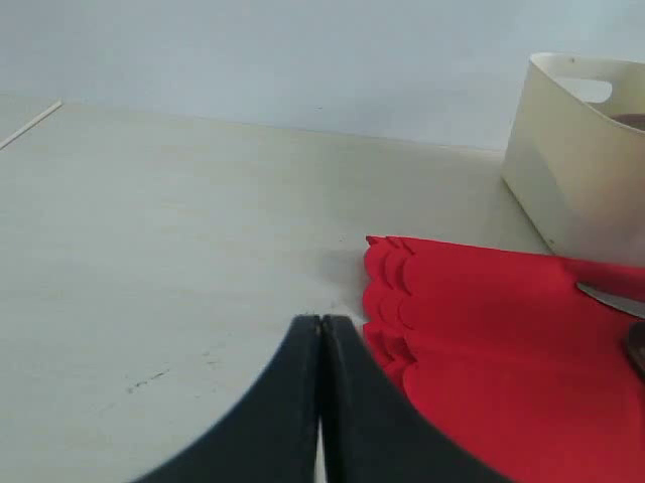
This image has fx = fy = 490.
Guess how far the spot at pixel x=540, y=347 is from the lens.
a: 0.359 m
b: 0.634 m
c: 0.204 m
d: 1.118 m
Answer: a
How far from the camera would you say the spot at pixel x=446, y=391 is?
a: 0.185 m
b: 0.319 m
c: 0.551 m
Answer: b
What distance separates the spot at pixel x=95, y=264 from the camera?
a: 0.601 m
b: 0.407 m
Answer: b
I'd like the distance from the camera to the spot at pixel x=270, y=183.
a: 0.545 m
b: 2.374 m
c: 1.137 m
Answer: a
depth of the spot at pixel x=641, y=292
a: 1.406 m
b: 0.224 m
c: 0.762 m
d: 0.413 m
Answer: d
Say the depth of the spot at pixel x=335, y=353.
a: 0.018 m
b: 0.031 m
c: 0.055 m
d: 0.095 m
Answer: d
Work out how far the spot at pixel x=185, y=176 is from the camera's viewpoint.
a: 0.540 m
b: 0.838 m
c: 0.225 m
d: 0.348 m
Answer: a
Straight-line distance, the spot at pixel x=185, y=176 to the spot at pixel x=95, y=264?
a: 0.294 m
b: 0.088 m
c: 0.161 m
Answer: c
